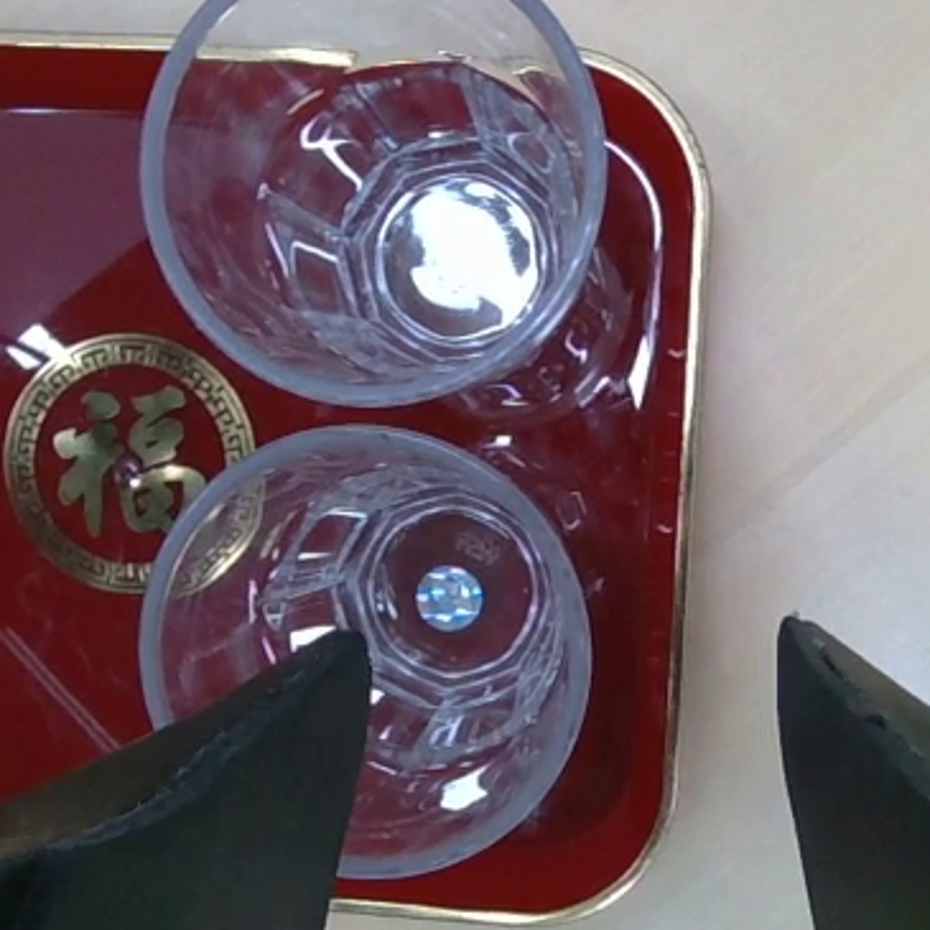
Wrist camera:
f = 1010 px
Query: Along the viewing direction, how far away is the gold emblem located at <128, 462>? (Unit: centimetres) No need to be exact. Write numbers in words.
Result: Twenty-one centimetres
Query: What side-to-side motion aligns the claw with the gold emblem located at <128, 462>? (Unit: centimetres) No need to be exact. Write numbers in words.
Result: Left: ten centimetres
